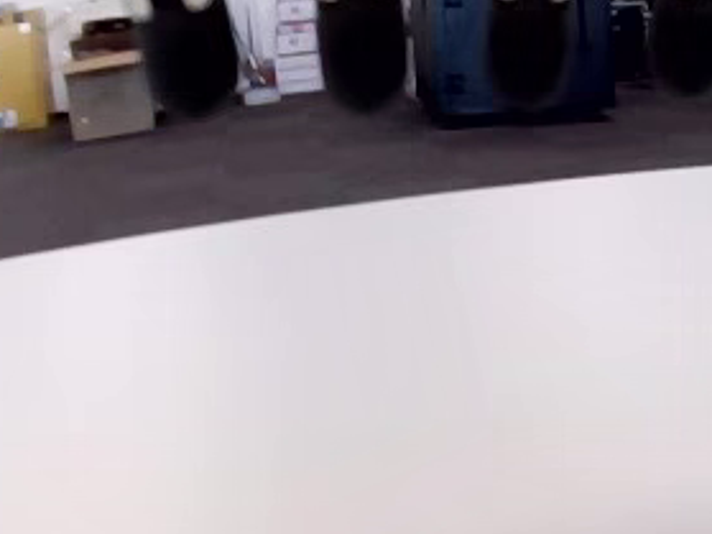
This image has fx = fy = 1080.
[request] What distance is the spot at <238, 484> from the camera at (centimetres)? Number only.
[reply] 24.4
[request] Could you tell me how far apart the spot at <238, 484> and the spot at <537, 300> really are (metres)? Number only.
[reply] 0.146
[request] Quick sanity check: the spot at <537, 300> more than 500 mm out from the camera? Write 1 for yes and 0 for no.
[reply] 0
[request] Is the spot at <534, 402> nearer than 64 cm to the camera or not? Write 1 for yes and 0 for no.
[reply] 1
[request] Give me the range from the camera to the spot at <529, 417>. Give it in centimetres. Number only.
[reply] 26.3
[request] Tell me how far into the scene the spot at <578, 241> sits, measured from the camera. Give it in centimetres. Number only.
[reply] 42.3
